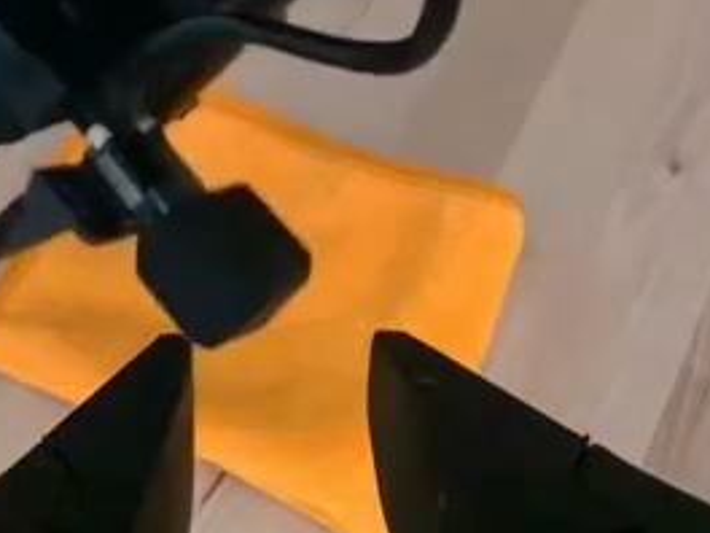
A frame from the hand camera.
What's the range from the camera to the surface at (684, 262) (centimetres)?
Approx. 38.9 centimeters.
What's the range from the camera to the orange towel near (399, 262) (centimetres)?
Approx. 37.9 centimeters.
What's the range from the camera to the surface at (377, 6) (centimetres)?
Approx. 43.0 centimeters.
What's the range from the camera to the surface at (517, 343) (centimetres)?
Approx. 37.2 centimeters.
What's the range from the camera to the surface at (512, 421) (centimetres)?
Approx. 8.3 centimeters.
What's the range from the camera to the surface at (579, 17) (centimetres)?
Approx. 43.3 centimeters.
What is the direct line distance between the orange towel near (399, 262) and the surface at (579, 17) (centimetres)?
Approx. 15.4 centimeters.
